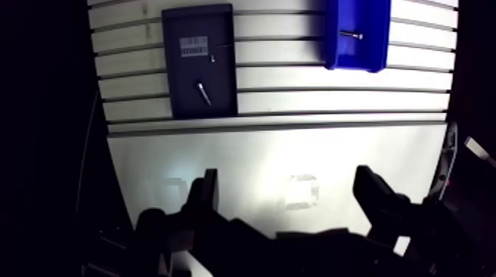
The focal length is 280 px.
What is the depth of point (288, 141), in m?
0.574
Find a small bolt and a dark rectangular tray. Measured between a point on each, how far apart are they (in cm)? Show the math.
Small bolt: pixel (202, 92), depth: about 52.5 cm
Dark rectangular tray: pixel (221, 99), depth: about 54.1 cm
Gap across the image: about 3.6 cm
Depth gap = 54.1 - 52.5 = 1.6 cm
Distance = sqrt(gap across the image^2 + depth gap^2) = sqrt(3.6^2 + 1.6^2) = 3.9 cm
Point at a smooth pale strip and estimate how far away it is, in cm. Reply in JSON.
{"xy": [243, 158], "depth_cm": 59.0}
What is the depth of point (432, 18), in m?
0.459
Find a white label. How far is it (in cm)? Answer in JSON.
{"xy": [193, 47], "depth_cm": 49.8}
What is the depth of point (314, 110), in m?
0.556
